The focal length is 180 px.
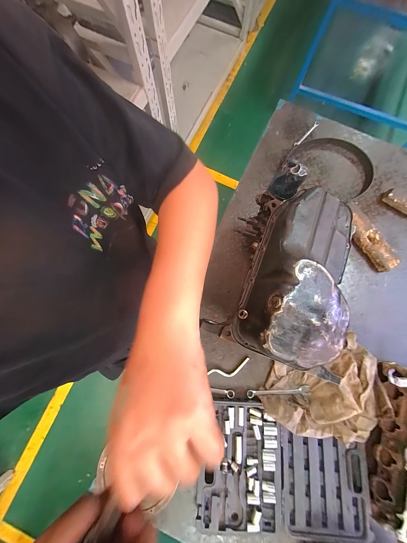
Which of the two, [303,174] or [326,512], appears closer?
[303,174]

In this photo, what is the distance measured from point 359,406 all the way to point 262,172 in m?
0.956

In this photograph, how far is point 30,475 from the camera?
39.56 inches

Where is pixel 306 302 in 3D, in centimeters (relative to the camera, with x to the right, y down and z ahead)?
(19.5, 5.9, 33.6)

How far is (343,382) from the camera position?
2.035ft

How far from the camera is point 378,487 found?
23.22 inches

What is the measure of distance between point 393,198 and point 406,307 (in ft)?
1.490

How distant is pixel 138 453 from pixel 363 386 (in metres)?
0.810

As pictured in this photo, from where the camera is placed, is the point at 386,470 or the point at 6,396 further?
the point at 386,470

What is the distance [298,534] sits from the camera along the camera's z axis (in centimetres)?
55.7

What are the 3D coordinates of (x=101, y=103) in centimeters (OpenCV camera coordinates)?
(-9.1, -15.2, 16.6)

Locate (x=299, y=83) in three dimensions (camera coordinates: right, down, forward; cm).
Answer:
(73.8, -143.5, 137.8)

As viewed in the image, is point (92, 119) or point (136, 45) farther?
point (136, 45)

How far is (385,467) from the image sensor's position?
1.932ft

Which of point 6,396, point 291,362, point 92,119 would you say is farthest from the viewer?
point 291,362

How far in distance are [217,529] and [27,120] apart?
40.52 inches

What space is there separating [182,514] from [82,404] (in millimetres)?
1053

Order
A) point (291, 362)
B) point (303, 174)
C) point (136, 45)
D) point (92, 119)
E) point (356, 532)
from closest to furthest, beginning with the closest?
point (92, 119) < point (291, 362) < point (303, 174) < point (356, 532) < point (136, 45)

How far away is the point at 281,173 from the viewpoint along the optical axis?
1.622 ft

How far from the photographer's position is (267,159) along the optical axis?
803 millimetres

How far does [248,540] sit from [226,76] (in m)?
2.670

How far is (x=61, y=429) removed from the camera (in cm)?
117.6

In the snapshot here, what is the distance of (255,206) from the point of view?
2.594 feet
